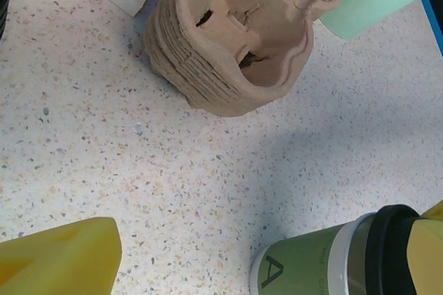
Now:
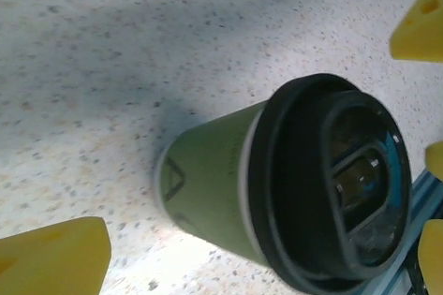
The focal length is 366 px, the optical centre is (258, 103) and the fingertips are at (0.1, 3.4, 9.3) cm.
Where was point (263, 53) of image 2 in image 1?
[334, 202]
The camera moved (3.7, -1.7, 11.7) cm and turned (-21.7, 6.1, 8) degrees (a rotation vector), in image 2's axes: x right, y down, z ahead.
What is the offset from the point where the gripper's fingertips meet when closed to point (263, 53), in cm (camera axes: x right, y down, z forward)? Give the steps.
Match in image 1: (334, 202)
Lens distortion: small
With the camera's turn undone = (334, 202) rotated by (21.7, -6.1, -8) degrees = (295, 52)
Shift in x = 295 - 263 = 32 px
Pixels from centre = 295 - 258 = 37 px
Depth = (focal length × move right - pixels from centre × move ahead) / shift = (366 × 3.7 - 37 × 11.7) / 32 = (1354.2 - 432.9) / 32 = 921.3 / 32 = 28.8 cm
Right of the camera = (x - centre x) × depth / focal length = (263 - 258) × 28.8 / 366 = 0.4 cm
Down from the camera = (y - centre y) × depth / focal length = (53 - 103) × 28.8 / 366 = -3.9 cm
Offset = (right, down, depth) - fingertips = (0.4, -3.9, 28.8) - (0.1, 3.4, 9.3) = (0.3, -7.3, 19.5) cm
Between the fingers? no
